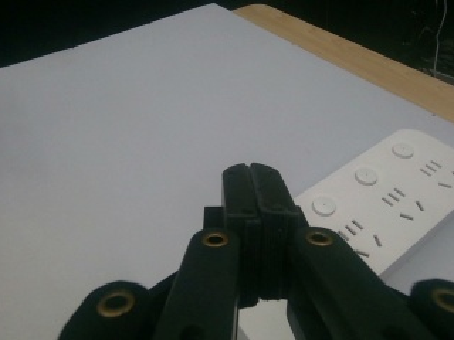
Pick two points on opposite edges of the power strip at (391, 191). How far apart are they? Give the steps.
True size ≈ 7.0 cm
Opposite edges: (359, 155), (430, 233)
Size in the image = √((430 − 359)² + (233 − 155)²) = 105 px
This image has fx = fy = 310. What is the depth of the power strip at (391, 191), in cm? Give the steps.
Depth = focal length × true size ÷ size in the image = 310 × 7.0 ÷ 105 = 20.7 cm
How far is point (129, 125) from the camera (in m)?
0.322
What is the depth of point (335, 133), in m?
0.297
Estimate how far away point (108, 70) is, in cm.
40.0
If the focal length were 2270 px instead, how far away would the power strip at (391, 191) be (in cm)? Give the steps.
Depth = focal length × true size ÷ size in the image = 2270 × 7.0 ÷ 105 = 151.3 cm
